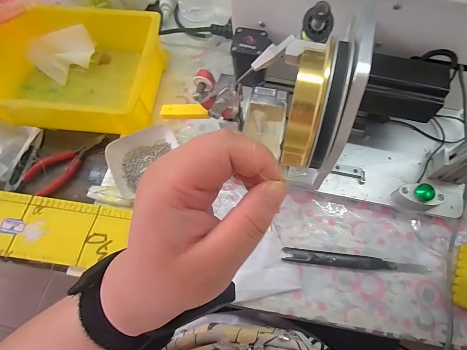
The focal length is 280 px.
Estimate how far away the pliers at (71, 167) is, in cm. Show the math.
Opposite edges: (22, 183), (106, 137)
Physical span across the line of sight: about 13.8 cm
Span in the image = sqrt((106 - 22)^2 + (183 - 137)^2) = 96 px
Distance from the camera = focal length * physical span / span in the image = 280 * 13.8 / 96 = 40.2 cm
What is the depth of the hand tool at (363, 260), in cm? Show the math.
Opposite edges: (283, 255), (428, 270)
Physical span across the line of sight: about 18.9 cm
Span in the image = sqrt((428 - 283)^2 + (270 - 255)^2) = 146 px
Distance from the camera = focal length * physical span / span in the image = 280 * 18.9 / 146 = 36.2 cm
